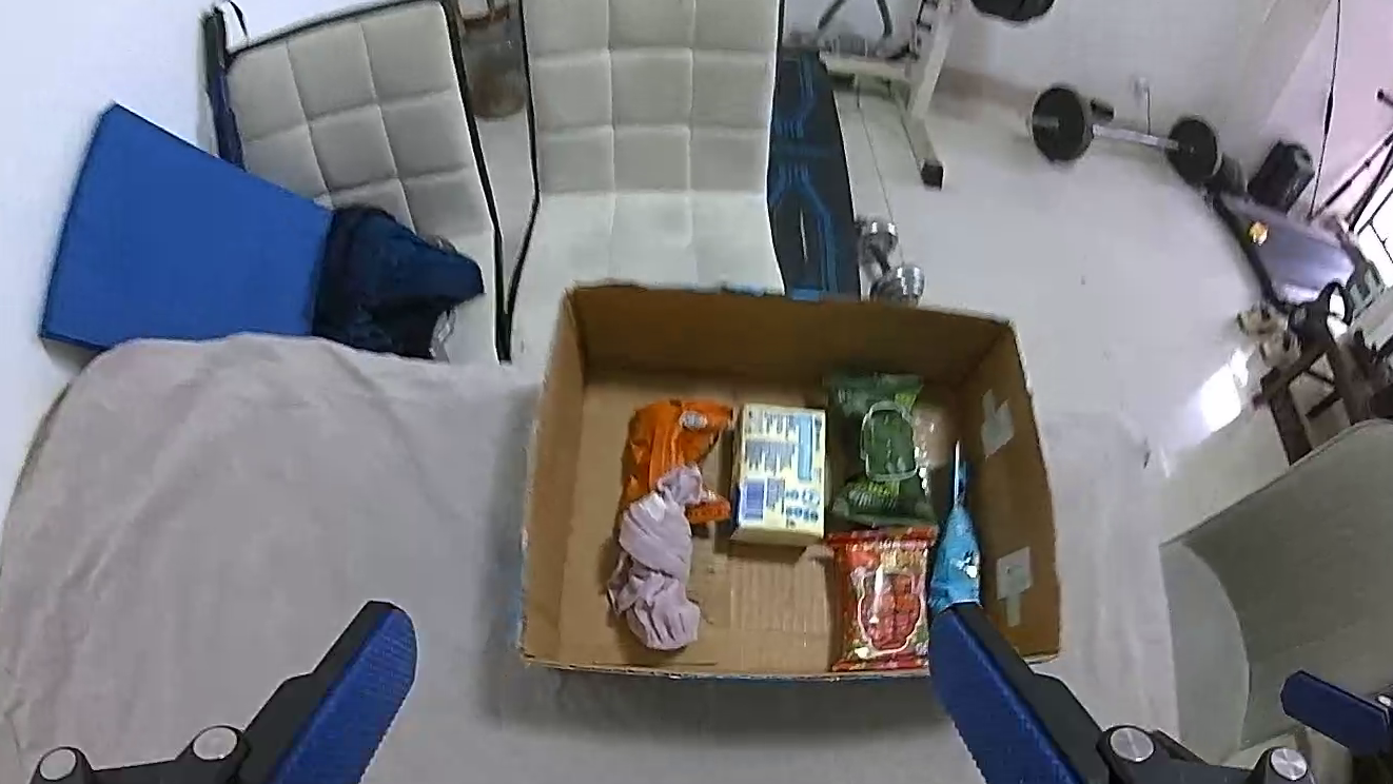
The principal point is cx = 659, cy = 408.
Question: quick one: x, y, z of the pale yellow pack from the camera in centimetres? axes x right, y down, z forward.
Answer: [7.7, 4.5, 43.5]

